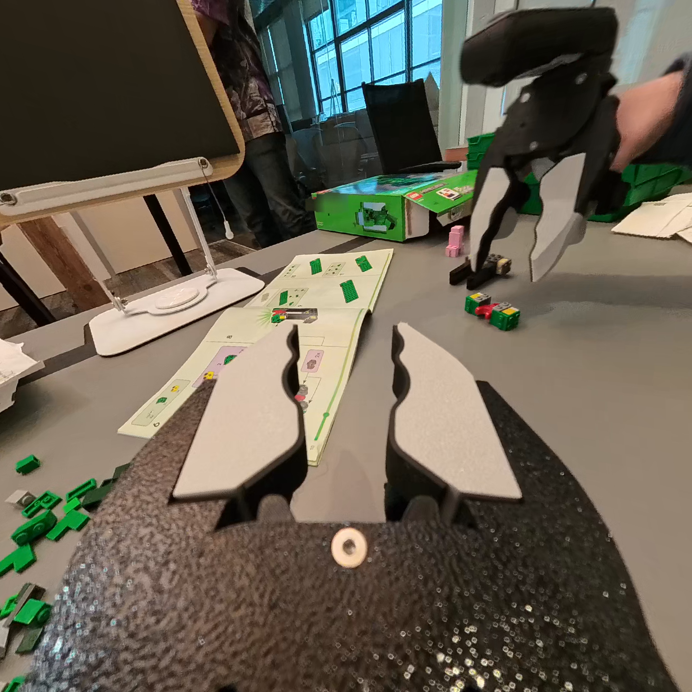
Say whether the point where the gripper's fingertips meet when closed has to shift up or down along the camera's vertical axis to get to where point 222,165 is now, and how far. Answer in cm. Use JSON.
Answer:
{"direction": "up", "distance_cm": 23.6}

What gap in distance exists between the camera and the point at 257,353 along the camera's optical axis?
105 millimetres

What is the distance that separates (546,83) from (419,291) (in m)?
0.201

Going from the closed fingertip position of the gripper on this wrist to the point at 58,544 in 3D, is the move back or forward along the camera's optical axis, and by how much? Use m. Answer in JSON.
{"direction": "forward", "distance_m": 0.026}

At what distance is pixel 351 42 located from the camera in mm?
4457

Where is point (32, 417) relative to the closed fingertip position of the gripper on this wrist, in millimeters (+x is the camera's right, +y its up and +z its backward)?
(-291, -76, -125)

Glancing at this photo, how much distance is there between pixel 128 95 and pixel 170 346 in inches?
11.28

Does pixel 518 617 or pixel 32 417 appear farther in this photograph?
pixel 32 417

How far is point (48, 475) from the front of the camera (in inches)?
8.37

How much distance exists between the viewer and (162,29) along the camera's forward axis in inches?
13.37

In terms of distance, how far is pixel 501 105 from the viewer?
346.5 cm

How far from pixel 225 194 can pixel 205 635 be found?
4.321 metres

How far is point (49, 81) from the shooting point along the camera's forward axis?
0.959 ft

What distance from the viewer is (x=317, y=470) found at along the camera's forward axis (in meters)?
0.184

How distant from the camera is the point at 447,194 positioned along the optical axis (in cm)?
47.2

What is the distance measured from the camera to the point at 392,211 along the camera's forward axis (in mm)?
496

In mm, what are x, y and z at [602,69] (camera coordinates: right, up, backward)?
(174, 187, -197)

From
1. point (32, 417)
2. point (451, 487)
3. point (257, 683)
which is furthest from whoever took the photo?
point (32, 417)

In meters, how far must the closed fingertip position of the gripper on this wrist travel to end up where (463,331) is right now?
0.178

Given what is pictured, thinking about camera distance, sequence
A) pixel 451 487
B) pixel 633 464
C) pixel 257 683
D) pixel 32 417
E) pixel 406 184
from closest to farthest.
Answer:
pixel 257 683 < pixel 451 487 < pixel 633 464 < pixel 32 417 < pixel 406 184

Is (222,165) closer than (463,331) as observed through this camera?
No

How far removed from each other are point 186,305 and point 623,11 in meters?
4.500

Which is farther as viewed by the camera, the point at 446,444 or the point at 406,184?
the point at 406,184

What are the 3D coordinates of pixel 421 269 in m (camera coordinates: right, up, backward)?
(0.108, 0.110, -0.413)

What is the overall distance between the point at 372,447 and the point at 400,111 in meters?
1.594

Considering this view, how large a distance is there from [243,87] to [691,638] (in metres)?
1.761

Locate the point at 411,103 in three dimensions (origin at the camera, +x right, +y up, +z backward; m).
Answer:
(0.302, 1.118, -1.339)
